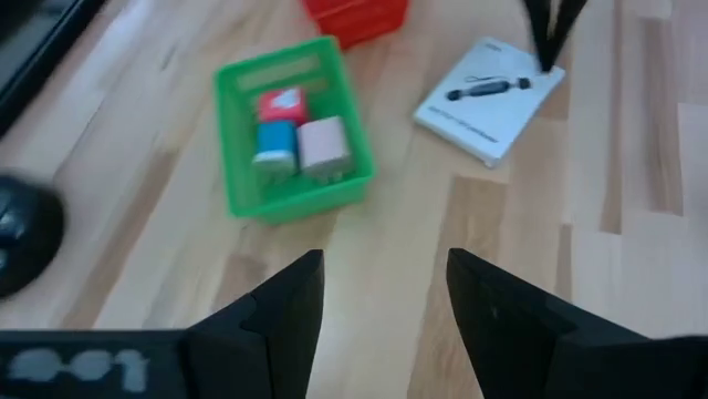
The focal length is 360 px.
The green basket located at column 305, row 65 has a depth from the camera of 34 cm.
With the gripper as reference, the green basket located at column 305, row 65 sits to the left.
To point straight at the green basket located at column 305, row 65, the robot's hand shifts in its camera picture up.
